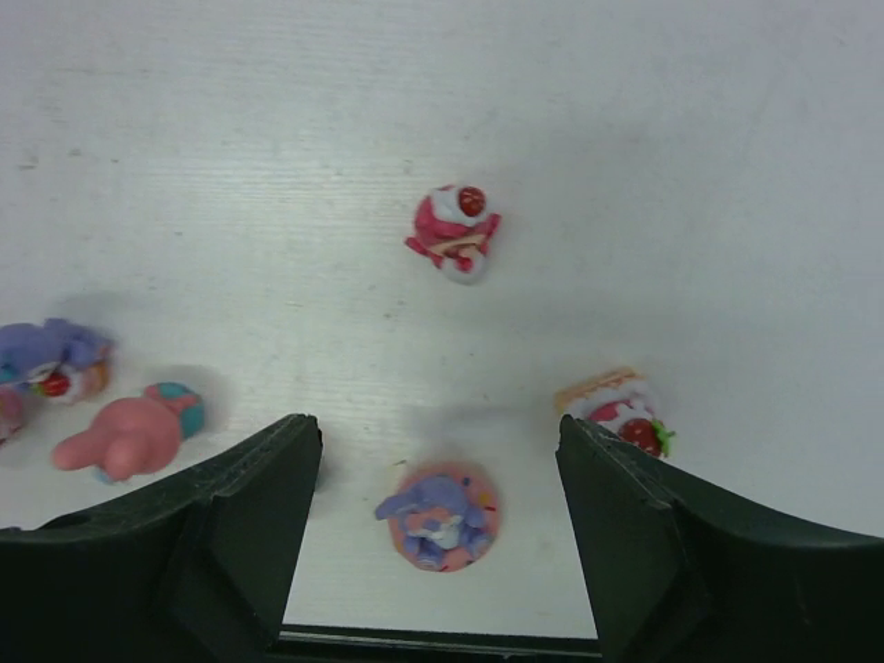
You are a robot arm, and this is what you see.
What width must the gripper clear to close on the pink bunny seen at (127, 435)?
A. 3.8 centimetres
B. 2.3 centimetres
A. 3.8 centimetres
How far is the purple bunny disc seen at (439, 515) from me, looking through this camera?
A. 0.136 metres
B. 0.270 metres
B. 0.270 metres
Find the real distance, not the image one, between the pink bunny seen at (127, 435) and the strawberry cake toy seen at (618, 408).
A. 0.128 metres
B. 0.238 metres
B. 0.238 metres
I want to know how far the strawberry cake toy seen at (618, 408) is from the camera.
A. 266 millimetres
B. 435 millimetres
A. 266 millimetres
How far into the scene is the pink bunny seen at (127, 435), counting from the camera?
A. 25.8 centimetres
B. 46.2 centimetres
A. 25.8 centimetres
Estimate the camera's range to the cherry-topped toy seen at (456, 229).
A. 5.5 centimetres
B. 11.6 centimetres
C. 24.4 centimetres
C. 24.4 centimetres
